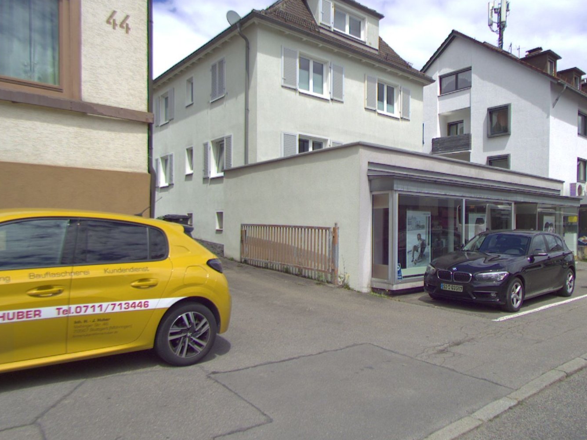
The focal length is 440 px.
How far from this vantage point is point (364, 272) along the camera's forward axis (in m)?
9.22

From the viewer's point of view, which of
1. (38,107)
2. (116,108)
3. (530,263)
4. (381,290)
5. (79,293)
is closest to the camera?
(79,293)

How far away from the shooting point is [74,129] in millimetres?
6010

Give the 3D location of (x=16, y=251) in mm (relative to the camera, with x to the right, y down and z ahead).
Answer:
(-2871, 323, 4794)

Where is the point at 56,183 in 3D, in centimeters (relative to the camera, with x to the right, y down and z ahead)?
(-299, -45, 582)

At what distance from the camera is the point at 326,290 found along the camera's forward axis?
900 cm

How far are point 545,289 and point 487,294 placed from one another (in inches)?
82.1

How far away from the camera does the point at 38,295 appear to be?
11.8 ft

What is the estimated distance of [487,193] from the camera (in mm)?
10883

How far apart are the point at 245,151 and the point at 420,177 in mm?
7239

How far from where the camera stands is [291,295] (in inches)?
328

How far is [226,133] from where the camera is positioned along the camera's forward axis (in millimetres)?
16187

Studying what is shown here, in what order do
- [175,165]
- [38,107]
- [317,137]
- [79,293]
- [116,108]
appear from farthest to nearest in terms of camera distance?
[175,165] > [317,137] > [116,108] > [38,107] > [79,293]

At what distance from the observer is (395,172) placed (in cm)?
987

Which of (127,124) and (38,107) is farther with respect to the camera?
(127,124)

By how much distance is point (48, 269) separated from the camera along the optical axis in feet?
12.1

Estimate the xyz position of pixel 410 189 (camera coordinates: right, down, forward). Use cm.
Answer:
(250, -63, 911)

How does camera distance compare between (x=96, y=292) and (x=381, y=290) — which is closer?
(x=96, y=292)

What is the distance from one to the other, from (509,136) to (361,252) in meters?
18.2

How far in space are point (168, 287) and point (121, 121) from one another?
3124 mm

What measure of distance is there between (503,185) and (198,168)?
11.6 meters

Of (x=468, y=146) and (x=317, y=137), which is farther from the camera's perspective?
(x=468, y=146)

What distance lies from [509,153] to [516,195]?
1273cm
